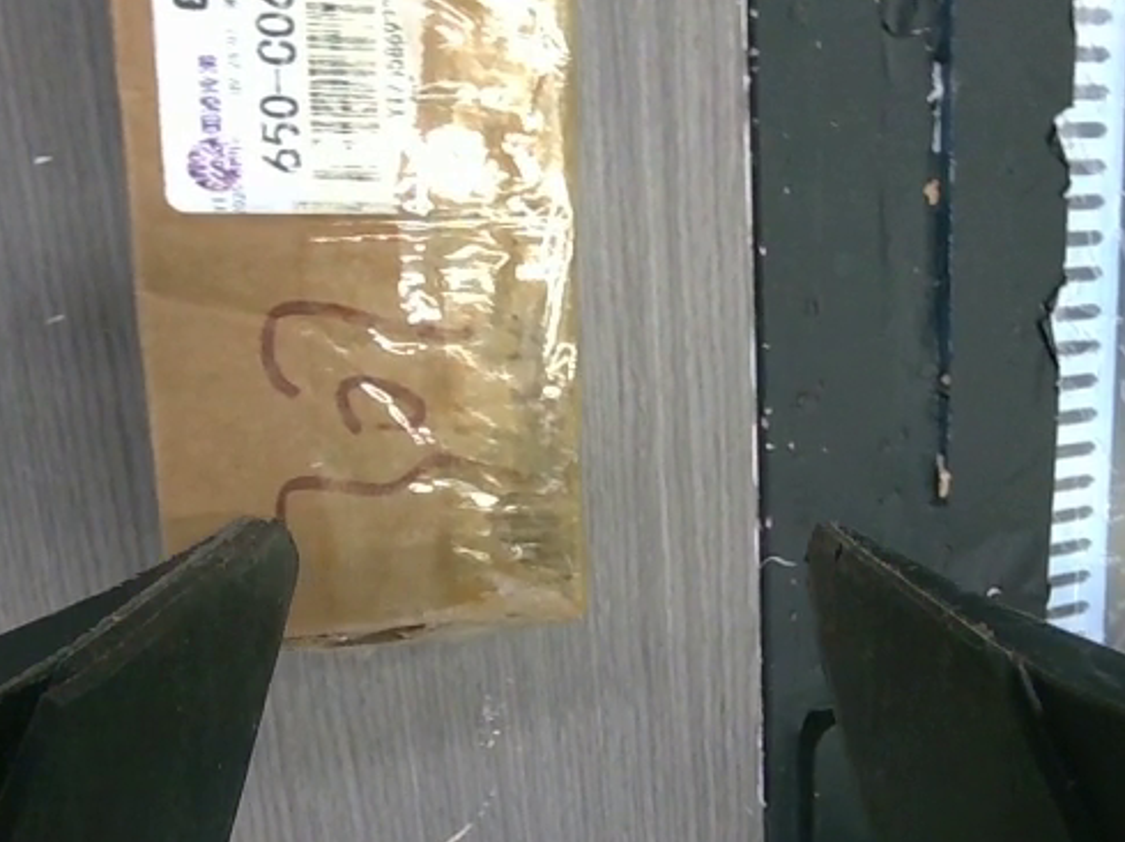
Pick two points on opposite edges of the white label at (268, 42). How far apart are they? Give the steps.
True span ≈ 3.8 cm
Endpoints: (157, 49), (403, 34)
Span in pixels = √((403 − 157)² + (49 − 34)²) = 246 px
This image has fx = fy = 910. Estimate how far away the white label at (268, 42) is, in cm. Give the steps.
Depth = focal length × true span ÷ span in pixels = 910 × 3.8 ÷ 246 = 14.1 cm
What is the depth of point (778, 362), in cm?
25.6
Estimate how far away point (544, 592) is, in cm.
16.7
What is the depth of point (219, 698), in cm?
11.9
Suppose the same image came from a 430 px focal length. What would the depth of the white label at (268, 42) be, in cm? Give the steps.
Depth = focal length × true span ÷ span in pixels = 430 × 3.8 ÷ 246 = 6.6 cm
